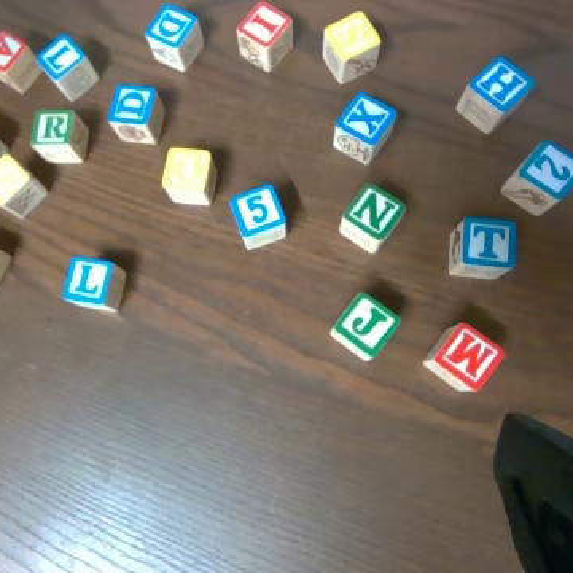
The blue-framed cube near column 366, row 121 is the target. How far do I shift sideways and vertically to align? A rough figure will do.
10 cm right, then 3 cm up
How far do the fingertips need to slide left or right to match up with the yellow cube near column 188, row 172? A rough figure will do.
2 cm left
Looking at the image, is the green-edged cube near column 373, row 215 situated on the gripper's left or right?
Right
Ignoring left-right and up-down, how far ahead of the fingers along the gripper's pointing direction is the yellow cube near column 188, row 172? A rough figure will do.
28 cm
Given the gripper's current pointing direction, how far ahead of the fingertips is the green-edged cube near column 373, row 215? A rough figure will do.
24 cm
